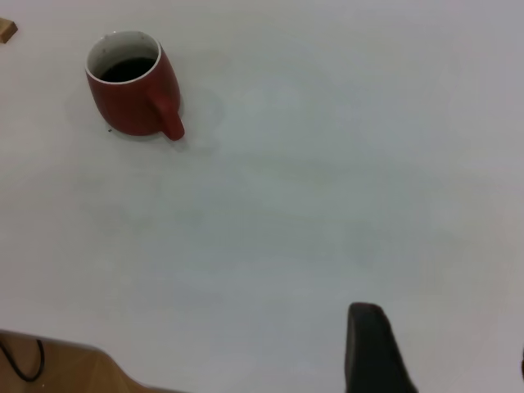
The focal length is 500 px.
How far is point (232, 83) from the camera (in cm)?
63.1
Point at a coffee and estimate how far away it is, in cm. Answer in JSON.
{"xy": [128, 70], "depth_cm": 57.4}
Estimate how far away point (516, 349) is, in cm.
46.3
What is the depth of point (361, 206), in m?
0.540
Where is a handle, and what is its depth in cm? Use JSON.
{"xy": [166, 108], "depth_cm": 54.3}
